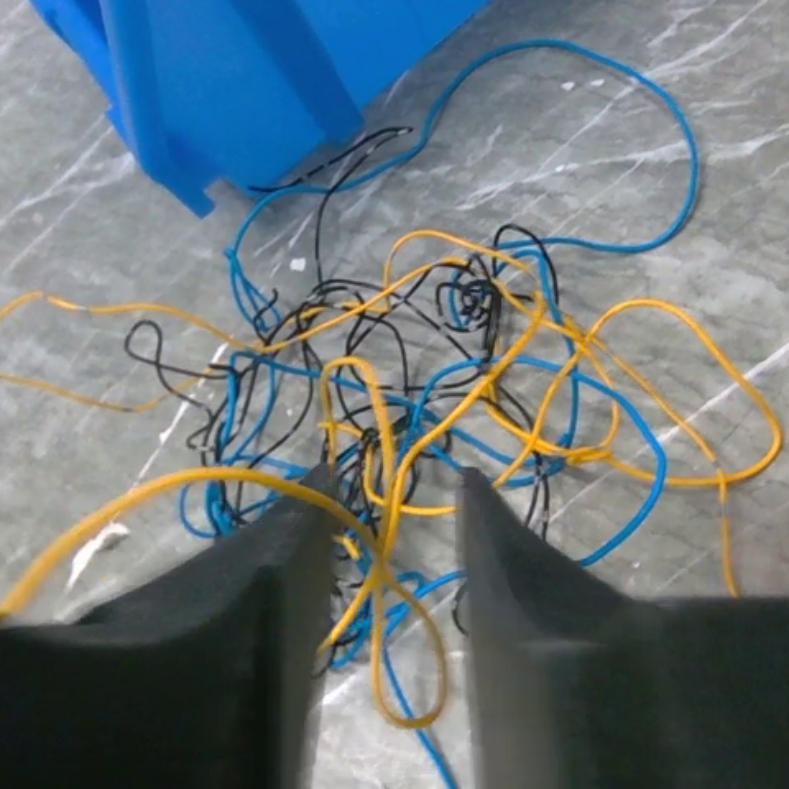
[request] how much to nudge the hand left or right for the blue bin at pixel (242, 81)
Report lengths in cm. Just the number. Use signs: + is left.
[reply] 5.6
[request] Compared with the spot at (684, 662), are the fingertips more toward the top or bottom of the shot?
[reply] top
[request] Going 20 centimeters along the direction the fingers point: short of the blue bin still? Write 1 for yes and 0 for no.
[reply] 0
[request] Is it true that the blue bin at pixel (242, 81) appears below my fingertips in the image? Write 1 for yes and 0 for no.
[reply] 0
